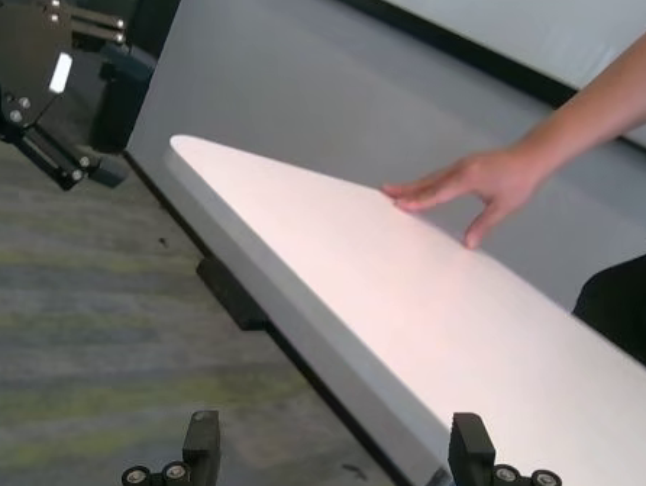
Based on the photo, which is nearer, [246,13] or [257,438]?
[257,438]

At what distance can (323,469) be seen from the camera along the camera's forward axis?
1399 millimetres

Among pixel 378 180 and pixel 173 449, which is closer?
pixel 173 449

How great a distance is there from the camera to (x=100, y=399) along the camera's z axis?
4.069 ft

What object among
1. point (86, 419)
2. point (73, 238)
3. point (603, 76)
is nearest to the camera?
point (603, 76)

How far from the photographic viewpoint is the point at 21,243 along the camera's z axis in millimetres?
1622

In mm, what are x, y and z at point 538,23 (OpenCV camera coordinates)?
(488, -496, 1346)

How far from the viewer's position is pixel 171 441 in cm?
123.2

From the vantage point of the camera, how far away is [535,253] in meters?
1.31

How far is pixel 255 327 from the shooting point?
1.83m

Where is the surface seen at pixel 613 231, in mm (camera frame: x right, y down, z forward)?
(600, -23, 1208)

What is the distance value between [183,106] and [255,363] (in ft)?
3.74

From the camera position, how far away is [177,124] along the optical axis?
229.2 centimetres

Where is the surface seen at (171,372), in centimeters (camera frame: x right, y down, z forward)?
(-39.1, 33.3, 144.3)

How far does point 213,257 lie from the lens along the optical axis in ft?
6.71

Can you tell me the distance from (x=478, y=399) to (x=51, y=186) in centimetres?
202.4

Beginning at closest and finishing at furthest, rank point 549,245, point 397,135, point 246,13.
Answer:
point 549,245 → point 397,135 → point 246,13

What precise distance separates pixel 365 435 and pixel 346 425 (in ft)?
0.21

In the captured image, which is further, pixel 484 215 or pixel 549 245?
pixel 549 245

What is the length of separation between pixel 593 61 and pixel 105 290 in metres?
1.36

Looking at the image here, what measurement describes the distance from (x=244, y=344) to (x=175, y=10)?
4.646 feet

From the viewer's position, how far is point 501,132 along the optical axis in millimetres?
1386

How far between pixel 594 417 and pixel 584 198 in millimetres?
970
